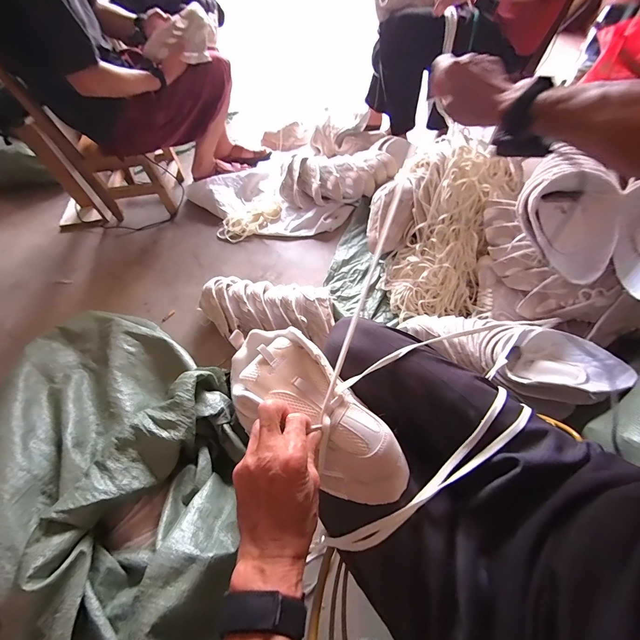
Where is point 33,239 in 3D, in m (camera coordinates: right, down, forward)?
(-1.191, -0.334, 1.313)

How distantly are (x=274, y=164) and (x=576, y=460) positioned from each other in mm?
1395

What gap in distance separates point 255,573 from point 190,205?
1406 mm

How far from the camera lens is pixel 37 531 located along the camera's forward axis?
0.532m

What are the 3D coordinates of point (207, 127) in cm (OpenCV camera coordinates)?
(-44.8, -76.2, 125.1)

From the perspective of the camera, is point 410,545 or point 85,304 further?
point 85,304

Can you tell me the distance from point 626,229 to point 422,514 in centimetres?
67.8

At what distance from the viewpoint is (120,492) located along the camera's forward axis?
585 mm

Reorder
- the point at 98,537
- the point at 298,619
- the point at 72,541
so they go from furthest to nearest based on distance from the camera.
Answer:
the point at 98,537 → the point at 72,541 → the point at 298,619

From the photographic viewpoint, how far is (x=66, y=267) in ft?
3.992

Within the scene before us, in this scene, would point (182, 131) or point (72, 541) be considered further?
point (182, 131)

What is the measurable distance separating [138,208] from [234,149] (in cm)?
50.3

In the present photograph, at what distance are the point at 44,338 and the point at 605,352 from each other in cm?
131.3

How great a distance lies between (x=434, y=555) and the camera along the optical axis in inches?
12.80

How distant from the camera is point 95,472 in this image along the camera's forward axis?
23.53 inches

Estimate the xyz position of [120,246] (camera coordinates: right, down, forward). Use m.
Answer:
(-0.804, -0.298, 1.273)

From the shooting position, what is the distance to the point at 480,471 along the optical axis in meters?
0.364

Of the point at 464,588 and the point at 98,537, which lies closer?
the point at 464,588

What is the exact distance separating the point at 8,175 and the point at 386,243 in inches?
73.22

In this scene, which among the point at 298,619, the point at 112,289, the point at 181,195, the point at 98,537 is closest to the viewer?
the point at 298,619

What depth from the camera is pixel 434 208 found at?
95.7 cm

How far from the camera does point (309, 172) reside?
4.169ft

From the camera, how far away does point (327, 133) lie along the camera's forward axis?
4.599ft
